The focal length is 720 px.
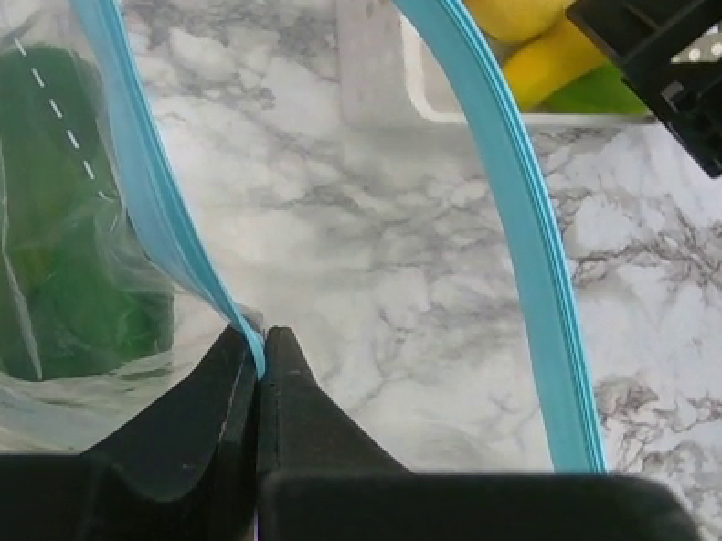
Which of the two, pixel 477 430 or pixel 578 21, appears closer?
pixel 578 21

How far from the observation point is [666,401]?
0.612 metres

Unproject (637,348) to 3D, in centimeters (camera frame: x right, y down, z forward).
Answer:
(21.6, 6.1, 58.8)

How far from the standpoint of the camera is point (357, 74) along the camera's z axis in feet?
1.327

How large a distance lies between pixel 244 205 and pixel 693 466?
46.7 centimetres

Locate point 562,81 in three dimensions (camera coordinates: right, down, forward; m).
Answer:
(0.125, -0.119, 0.461)

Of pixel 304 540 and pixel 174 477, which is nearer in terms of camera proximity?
pixel 304 540

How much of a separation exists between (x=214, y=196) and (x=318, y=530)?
0.362m

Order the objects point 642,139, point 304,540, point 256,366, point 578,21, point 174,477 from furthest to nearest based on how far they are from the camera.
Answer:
1. point 642,139
2. point 578,21
3. point 256,366
4. point 174,477
5. point 304,540

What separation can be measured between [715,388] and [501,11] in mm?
403

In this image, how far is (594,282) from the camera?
558 millimetres

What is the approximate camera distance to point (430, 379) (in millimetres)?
470

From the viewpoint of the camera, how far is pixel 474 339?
1.610 ft

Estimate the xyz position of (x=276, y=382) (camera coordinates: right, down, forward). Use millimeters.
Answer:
(-13, 17, 106)

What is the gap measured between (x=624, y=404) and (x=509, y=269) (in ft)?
0.539

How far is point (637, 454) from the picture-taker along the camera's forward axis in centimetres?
59.2

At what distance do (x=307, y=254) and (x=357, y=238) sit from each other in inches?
1.41

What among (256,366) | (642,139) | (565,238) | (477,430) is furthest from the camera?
(642,139)

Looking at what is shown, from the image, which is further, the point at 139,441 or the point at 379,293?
the point at 379,293

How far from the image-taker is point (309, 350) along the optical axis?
41.8 centimetres

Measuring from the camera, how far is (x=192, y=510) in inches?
2.25

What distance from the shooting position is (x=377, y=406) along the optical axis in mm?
446

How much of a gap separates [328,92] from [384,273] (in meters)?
0.115
